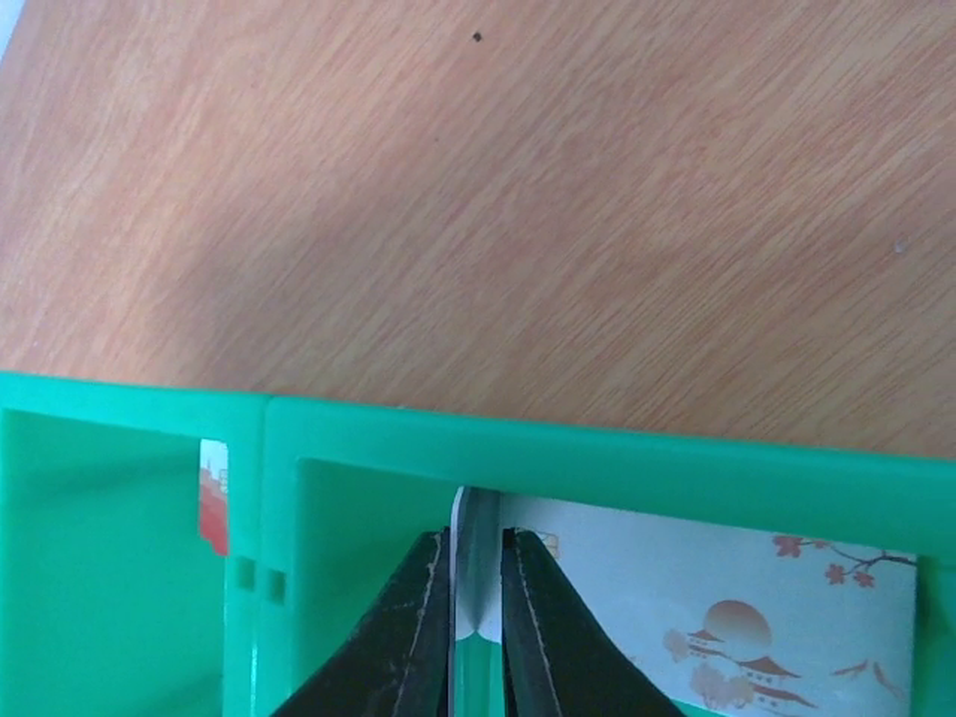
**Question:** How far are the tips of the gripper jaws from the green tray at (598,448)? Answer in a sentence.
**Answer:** The green tray at (598,448) is 1.2 in away.

